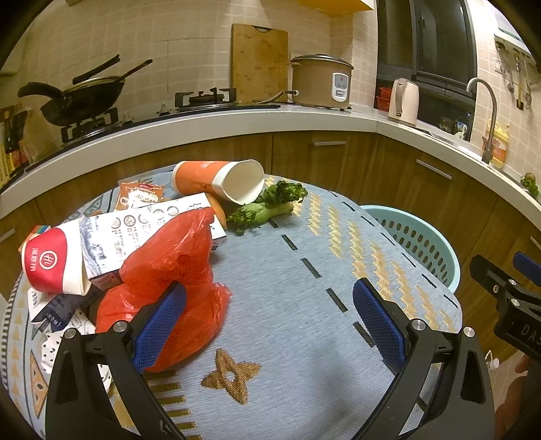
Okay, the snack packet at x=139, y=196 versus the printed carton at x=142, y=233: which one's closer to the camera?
The printed carton, by the look of it.
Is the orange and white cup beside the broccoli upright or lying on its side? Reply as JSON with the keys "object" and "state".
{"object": "orange and white cup", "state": "lying on its side"}
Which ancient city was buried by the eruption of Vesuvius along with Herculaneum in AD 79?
Pompeii
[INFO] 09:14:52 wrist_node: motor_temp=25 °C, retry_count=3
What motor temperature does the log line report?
25 °C
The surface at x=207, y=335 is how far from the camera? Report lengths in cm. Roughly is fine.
It's 12 centimeters away.
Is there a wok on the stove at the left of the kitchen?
Yes, a dark wok is sitting on the stove.
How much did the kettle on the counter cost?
The photo can't show what the kettle cost, so I can't tell.
